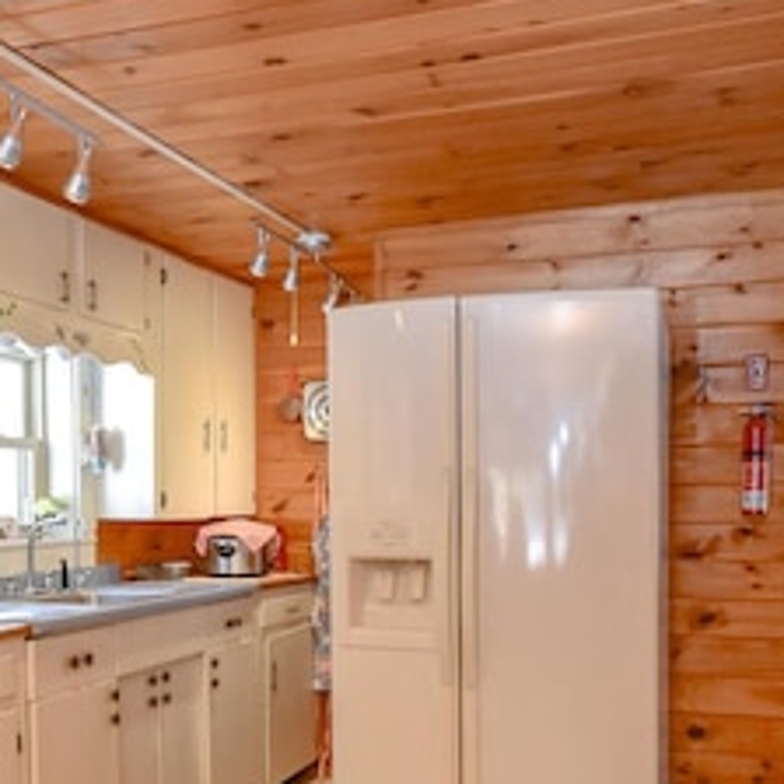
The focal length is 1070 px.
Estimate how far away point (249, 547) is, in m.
4.54
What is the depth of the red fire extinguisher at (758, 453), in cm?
337.5
